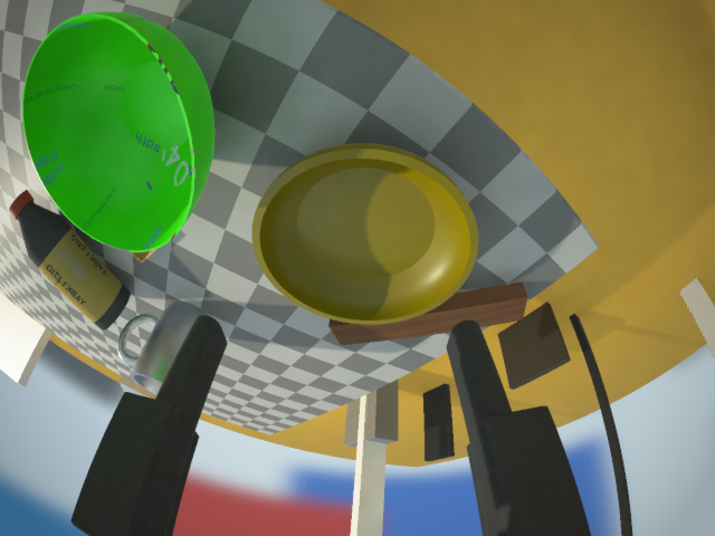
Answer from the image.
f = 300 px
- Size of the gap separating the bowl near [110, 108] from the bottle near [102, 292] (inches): 4.6
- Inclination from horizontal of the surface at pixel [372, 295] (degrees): 45
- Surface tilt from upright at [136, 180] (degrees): 44
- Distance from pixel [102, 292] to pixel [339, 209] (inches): 10.3
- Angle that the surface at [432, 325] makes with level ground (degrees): 0
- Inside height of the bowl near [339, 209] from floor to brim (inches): 1.0
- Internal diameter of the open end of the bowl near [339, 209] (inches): 4.9
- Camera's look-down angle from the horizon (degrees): 45
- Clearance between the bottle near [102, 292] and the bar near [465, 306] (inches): 8.8
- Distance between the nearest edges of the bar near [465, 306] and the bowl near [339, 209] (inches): 0.9
